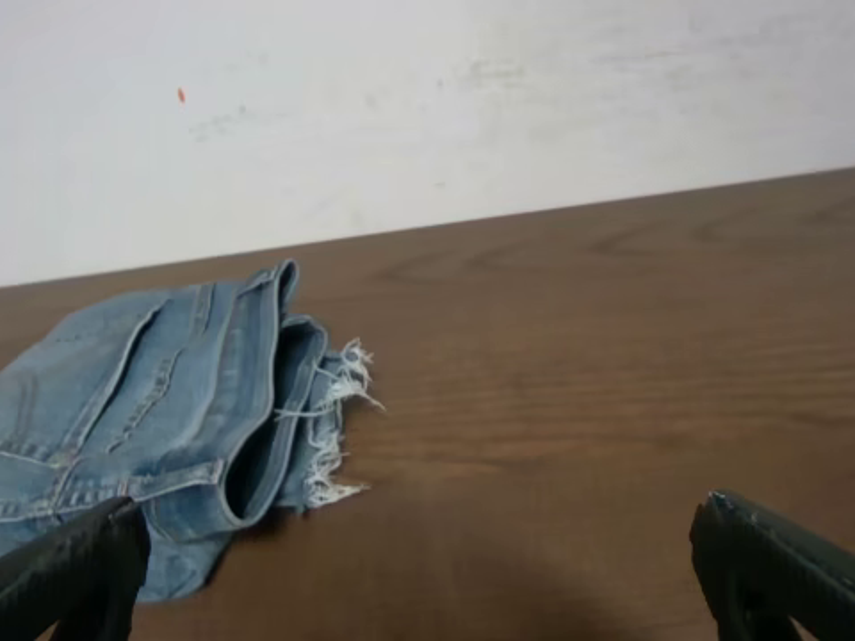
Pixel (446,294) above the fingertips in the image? yes
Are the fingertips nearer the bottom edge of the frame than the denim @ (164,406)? yes
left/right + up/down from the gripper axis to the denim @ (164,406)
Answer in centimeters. 14.5 cm to the left and 11.4 cm down
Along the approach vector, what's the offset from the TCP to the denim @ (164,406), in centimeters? 19.9 cm
